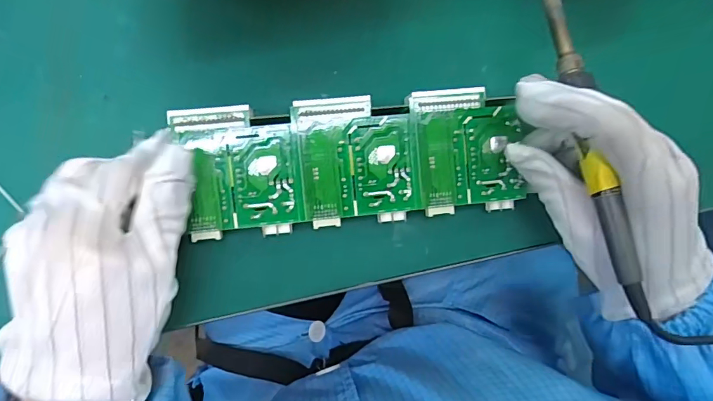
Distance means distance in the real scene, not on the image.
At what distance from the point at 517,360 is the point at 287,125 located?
0.653 ft

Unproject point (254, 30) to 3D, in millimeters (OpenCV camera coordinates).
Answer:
(-62, -103, 274)

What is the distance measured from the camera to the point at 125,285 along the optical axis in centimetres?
21.1

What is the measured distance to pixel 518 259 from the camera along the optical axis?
1.550ft

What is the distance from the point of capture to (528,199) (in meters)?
0.28

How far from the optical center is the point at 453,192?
0.907 ft

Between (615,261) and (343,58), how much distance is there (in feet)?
0.64

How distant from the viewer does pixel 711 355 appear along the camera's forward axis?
0.25 m

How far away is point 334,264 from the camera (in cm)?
28.6

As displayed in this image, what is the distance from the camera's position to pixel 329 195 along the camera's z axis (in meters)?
0.27

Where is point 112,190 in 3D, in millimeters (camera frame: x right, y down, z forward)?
(-119, -5, 220)

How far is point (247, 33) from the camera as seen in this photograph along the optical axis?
274 millimetres

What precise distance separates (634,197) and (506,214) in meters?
0.08

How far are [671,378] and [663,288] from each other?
5.9cm

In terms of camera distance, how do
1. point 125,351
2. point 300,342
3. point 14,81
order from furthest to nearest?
1. point 300,342
2. point 14,81
3. point 125,351

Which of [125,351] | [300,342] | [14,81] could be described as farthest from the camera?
[300,342]

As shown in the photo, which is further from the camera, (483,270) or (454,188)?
(483,270)

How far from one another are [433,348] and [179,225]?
0.19 m

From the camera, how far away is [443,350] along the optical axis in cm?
31.1

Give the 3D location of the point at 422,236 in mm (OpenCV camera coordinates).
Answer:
(42, 23, 291)

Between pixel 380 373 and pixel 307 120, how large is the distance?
0.567 ft

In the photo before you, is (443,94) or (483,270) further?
(483,270)

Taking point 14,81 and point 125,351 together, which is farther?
point 14,81
